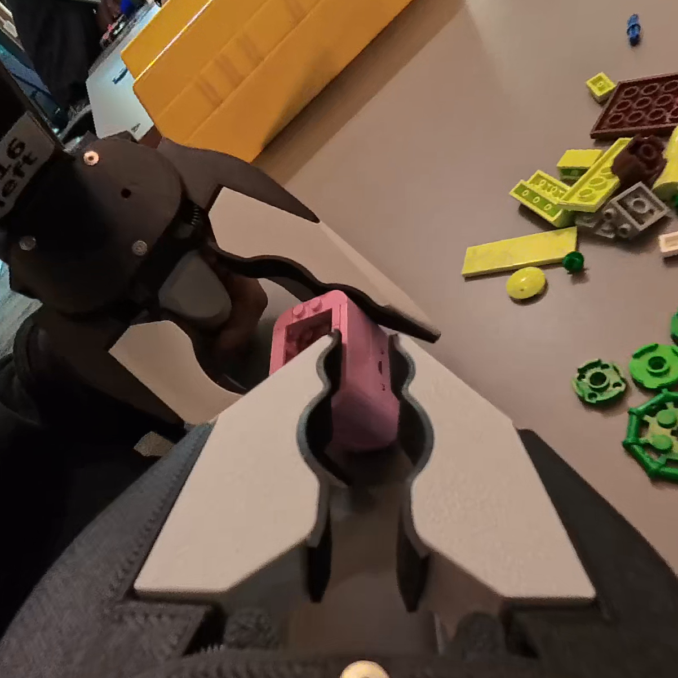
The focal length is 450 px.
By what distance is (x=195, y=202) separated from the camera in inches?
7.39

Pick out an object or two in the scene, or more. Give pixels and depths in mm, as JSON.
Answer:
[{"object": "pot", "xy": [359, 393], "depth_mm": 153}, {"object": "yellow bin", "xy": [295, 12], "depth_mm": 384}]

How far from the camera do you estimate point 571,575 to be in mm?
61

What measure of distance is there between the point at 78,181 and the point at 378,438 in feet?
0.496

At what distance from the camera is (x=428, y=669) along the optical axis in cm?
4.8

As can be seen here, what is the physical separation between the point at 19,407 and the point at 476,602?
0.308 meters

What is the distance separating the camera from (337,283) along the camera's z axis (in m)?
0.175

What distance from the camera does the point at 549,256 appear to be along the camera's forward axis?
185 millimetres

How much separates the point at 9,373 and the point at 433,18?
0.399 m

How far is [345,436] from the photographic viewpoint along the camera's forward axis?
16.9 centimetres

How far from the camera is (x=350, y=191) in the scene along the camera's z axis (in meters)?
0.311

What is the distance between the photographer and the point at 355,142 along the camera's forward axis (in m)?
0.343

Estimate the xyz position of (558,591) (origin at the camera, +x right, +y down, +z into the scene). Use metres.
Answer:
(0.031, 0.036, 0.059)

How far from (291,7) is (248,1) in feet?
0.112

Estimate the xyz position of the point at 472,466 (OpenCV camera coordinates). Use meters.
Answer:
(0.025, 0.024, 0.081)
